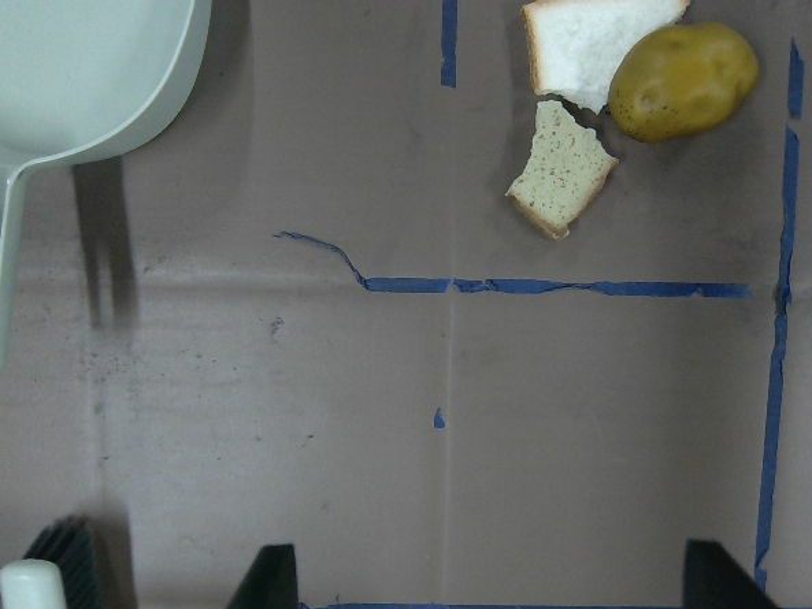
> If my eyes are on the yellow-brown potato and I'm where the camera is, should I glance right or left to spot the dustpan?
Options: left | right
left
> After a vertical cut through the gripper's center, which piece, left or right, should I keep to hold on to the dustpan?
Options: right | left
left
> Which way should the yellow-brown potato slide to reach the nearer side edge of the photo, left or right?
Options: right | left
right
